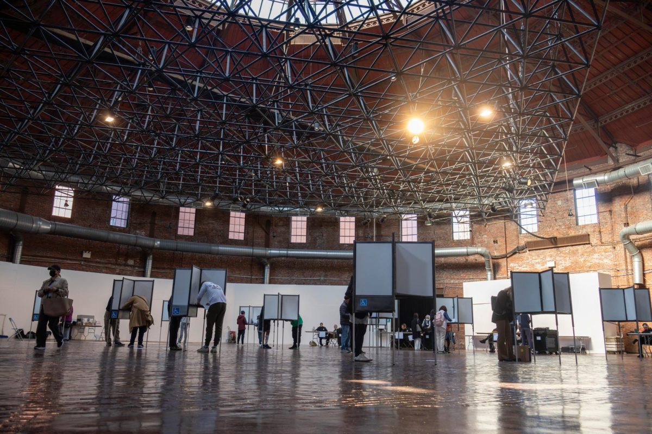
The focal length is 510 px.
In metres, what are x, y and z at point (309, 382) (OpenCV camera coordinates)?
(-0.15, 1.48, 4.59)

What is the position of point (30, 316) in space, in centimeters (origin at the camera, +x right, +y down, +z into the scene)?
(-1332, 446, 2305)

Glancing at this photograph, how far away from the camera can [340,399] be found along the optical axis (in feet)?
10.9

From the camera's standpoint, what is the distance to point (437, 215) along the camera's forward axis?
31922 mm

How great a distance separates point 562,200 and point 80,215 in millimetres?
26340

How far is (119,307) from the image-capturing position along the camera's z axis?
49.5 ft

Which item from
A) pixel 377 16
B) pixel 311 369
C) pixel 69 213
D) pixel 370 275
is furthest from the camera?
pixel 69 213

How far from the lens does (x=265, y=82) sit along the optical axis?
15.9 metres

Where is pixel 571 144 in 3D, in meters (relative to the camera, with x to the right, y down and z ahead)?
(12.72, -3.75, 26.48)

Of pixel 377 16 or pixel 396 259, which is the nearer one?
pixel 396 259

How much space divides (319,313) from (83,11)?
755 inches

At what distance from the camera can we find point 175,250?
29125mm

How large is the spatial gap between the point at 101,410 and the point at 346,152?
18.7 metres

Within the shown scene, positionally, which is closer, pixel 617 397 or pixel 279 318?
pixel 617 397

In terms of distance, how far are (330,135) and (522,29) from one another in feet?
25.5

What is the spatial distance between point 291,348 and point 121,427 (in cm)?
1710

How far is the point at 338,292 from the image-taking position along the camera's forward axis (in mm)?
30234

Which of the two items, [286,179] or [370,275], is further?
[286,179]

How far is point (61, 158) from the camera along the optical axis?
2670 centimetres

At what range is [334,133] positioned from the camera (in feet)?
63.4

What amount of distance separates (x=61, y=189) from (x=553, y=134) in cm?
2308

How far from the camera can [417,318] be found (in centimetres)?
2339

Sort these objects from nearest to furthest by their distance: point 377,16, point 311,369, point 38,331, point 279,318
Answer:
point 311,369
point 38,331
point 377,16
point 279,318
